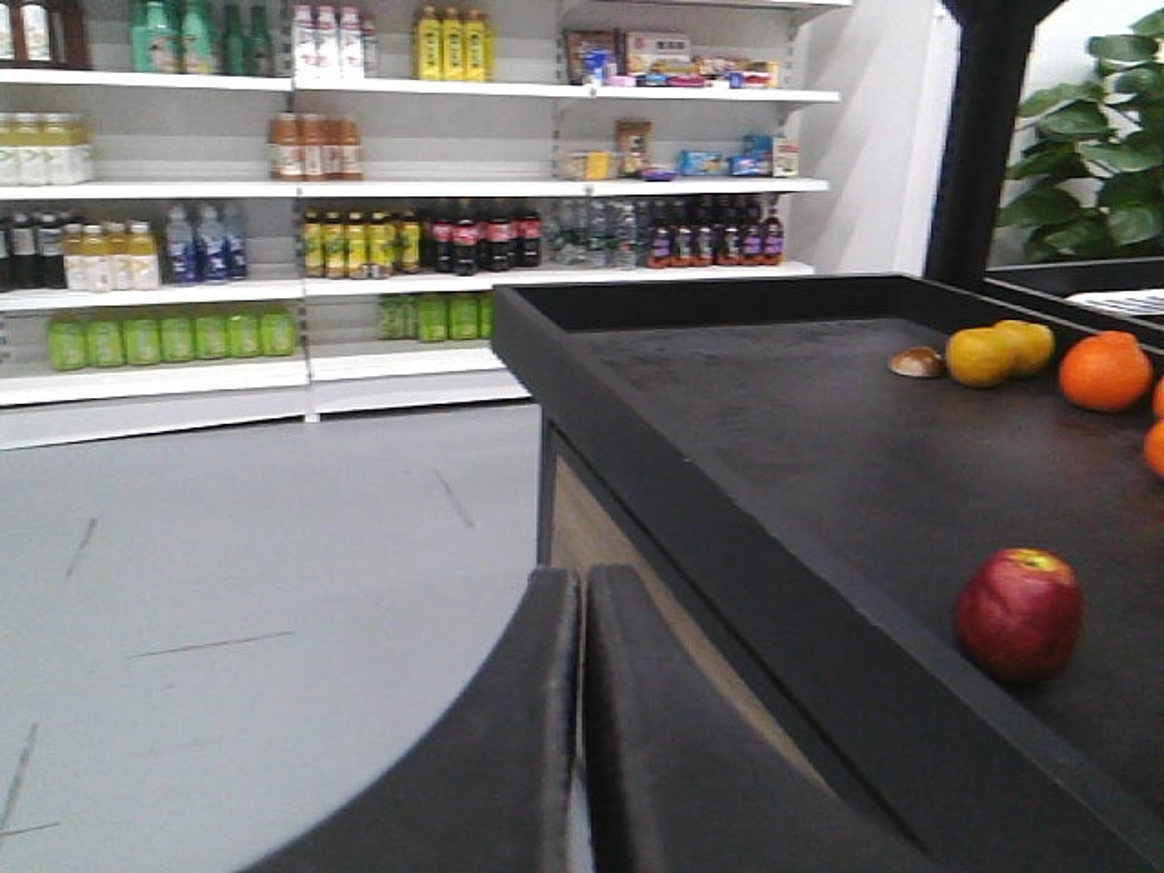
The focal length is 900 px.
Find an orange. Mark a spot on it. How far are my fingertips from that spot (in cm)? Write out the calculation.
Where the fingertips would meet: pixel (579, 633), depth ~ 12.0 cm
Orange: pixel (1104, 371), depth ~ 106.4 cm
Ahead = object depth - fingertip depth = 106.4 - 12.0 = 94.4 cm
Right of the fingertips ~ 61.7 cm
Down from the fingertips ~ -7.4 cm
Total distance = sqrt(ahead**2 + right**2 + down**2) = sqrt(94.4**2 + 61.7**2 + (-7.4)**2) = 113.0 cm
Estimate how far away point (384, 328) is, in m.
3.106
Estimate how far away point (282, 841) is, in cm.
127.6
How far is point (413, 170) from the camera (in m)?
3.046
